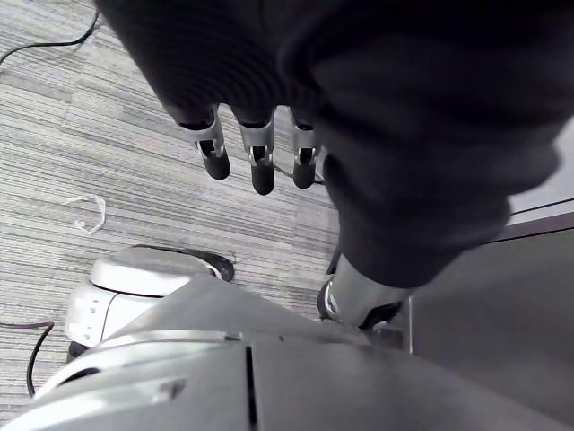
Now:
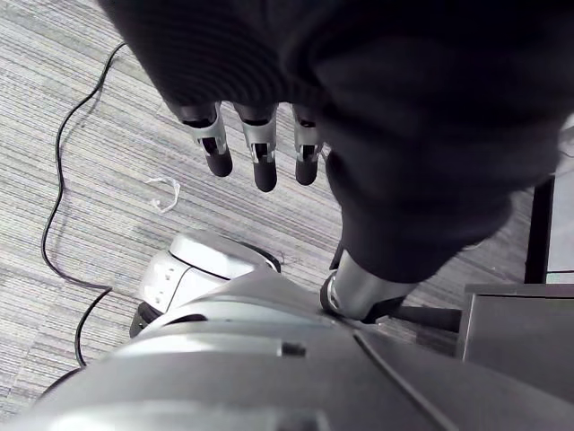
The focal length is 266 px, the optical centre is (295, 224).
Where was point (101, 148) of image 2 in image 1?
[3, 174]
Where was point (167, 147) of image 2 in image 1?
[81, 162]
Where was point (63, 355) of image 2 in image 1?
[7, 410]
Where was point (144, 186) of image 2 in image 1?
[63, 208]
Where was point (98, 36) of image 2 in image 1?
out of view
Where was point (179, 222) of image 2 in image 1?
[112, 240]
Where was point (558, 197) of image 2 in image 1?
hidden
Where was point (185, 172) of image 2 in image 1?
[107, 186]
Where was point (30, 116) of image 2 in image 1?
out of view
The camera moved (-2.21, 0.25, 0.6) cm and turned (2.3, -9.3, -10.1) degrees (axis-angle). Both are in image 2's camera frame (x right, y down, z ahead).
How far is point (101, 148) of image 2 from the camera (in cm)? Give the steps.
In image 1: (3, 174)
Lens distortion: too large to triangulate
Estimated depth ~ 48.4 cm
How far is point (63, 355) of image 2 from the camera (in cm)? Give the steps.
In image 1: (7, 410)
Lens distortion: too large to triangulate
Estimated depth ~ 42.0 cm
